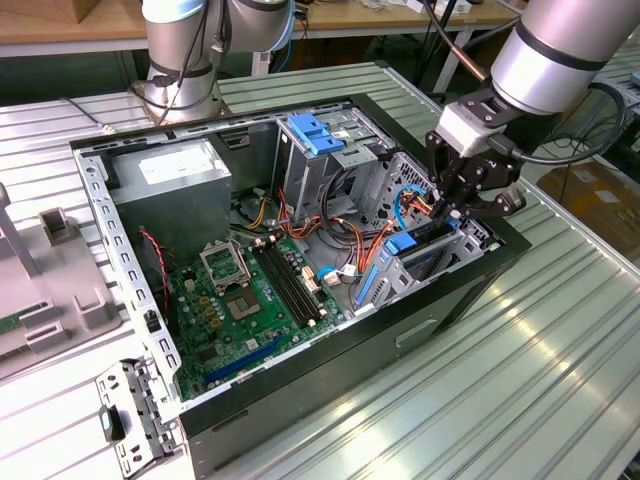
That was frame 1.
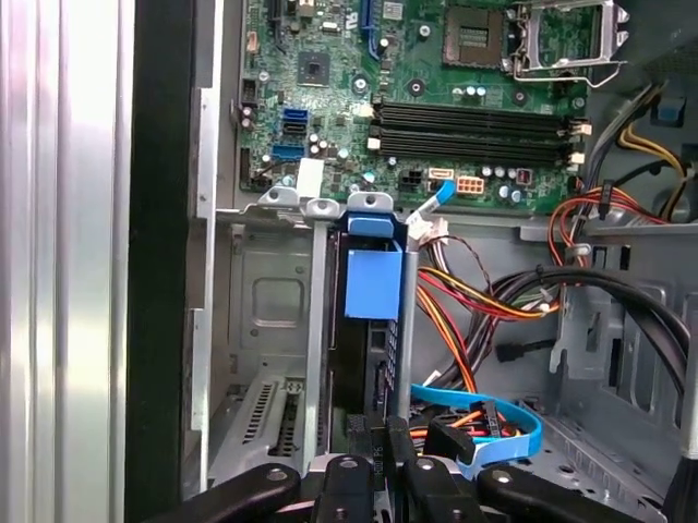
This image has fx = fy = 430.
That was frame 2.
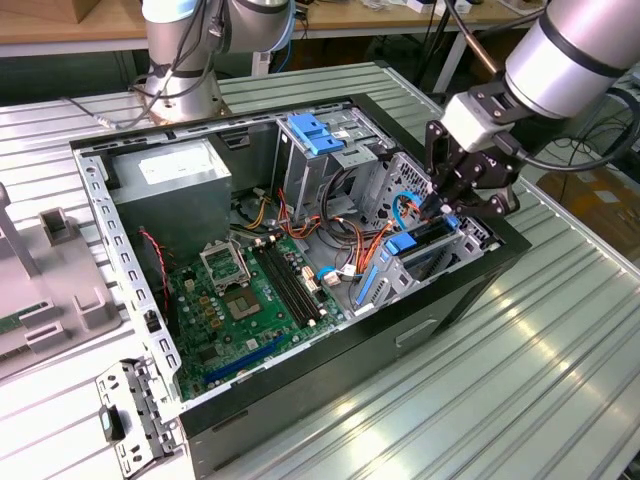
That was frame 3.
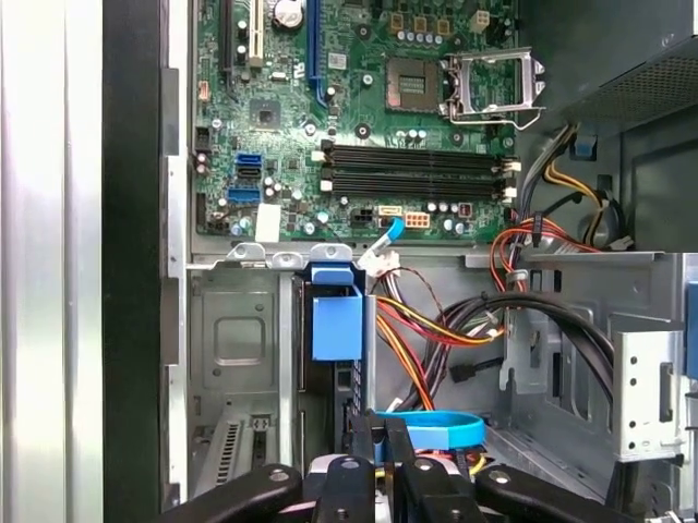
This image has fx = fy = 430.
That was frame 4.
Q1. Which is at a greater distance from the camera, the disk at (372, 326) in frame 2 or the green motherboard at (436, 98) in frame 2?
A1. green motherboard

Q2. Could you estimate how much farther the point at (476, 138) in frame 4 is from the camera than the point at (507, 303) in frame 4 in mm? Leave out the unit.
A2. 45

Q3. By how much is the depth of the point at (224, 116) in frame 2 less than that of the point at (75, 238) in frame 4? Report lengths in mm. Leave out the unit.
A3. 55

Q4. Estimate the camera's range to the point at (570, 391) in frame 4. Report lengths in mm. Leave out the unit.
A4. 300

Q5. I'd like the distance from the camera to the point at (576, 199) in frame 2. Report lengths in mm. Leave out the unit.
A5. 286

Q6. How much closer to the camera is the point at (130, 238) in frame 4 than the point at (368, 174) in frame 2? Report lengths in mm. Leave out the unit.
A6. 147

